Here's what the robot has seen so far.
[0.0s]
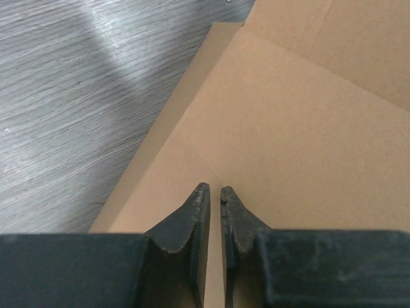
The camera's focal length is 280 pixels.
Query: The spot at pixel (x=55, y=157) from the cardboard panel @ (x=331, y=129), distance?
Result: Roughly 18.8cm.
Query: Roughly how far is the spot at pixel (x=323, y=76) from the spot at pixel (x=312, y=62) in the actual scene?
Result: Roughly 1.0cm.
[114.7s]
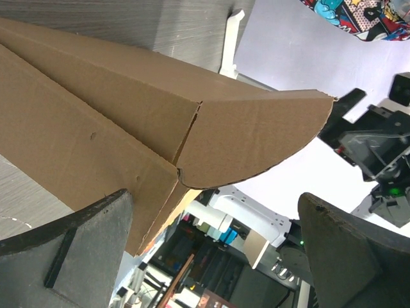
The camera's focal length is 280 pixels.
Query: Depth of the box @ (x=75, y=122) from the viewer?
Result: Roughly 15.4cm.
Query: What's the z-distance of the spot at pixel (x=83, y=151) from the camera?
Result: Roughly 15.9cm.
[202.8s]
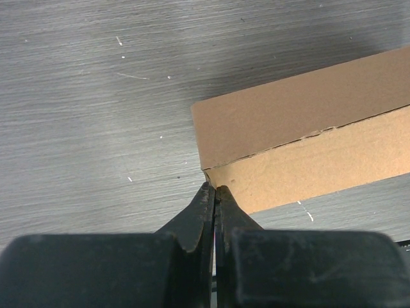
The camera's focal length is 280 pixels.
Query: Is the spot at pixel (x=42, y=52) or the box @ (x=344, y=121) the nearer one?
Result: The box @ (x=344, y=121).
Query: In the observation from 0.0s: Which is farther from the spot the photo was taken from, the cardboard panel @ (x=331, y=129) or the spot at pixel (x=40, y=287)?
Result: The cardboard panel @ (x=331, y=129).
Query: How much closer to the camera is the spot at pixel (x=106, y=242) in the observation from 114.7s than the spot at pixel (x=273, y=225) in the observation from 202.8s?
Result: 29.2cm.
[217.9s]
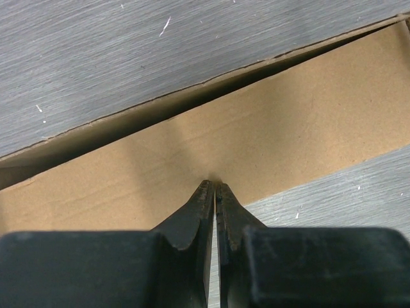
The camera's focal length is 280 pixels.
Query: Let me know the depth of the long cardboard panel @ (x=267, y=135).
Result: Roughly 14.3cm.
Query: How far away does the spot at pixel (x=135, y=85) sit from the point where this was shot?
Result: Roughly 33.4cm.
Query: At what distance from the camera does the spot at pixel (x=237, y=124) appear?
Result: Roughly 14.4cm.
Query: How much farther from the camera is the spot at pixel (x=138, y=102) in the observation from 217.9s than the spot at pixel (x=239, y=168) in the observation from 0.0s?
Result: 18.6cm.
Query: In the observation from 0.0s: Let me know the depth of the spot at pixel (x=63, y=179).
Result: Roughly 21.8cm.
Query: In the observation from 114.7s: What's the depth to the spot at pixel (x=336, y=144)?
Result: Roughly 42.7cm.
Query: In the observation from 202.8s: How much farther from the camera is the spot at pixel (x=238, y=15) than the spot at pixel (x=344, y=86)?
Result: Roughly 15.1cm.
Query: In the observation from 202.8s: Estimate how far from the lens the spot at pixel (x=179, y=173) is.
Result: Roughly 36.6cm.
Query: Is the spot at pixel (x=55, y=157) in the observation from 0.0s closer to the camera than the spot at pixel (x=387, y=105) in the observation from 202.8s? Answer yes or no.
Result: No.
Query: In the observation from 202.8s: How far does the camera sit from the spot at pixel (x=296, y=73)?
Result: Roughly 33.6cm.
